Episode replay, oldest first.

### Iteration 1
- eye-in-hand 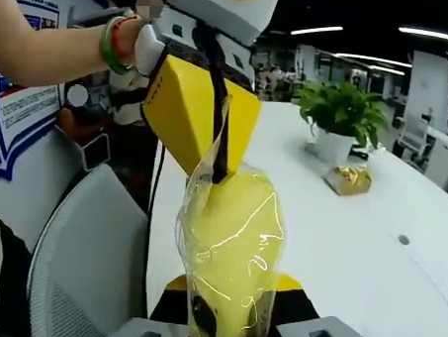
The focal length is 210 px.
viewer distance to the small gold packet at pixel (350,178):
0.537 m
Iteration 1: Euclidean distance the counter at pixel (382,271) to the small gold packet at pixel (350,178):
0.299 m

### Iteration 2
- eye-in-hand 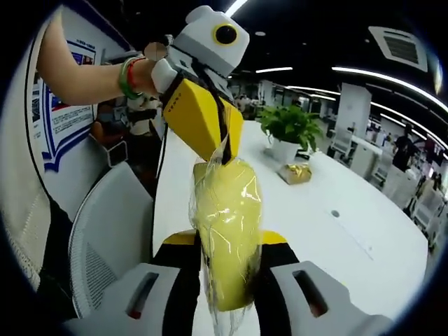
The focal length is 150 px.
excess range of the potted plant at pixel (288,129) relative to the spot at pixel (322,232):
0.267 m
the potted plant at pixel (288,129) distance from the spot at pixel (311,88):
5.293 m
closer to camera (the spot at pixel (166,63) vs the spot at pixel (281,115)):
the spot at pixel (166,63)
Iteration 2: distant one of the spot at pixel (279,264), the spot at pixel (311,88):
the spot at pixel (311,88)
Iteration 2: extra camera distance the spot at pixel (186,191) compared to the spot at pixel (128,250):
0.266 m
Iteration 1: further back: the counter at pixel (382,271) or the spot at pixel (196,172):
the counter at pixel (382,271)
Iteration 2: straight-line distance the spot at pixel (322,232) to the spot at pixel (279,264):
0.433 m
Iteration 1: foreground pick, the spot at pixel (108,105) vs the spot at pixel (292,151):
the spot at pixel (292,151)
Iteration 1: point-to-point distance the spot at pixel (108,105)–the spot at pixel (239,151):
1.314 m
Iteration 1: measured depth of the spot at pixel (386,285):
0.274 m
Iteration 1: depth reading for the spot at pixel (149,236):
0.426 m
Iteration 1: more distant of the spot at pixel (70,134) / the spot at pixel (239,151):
the spot at pixel (70,134)
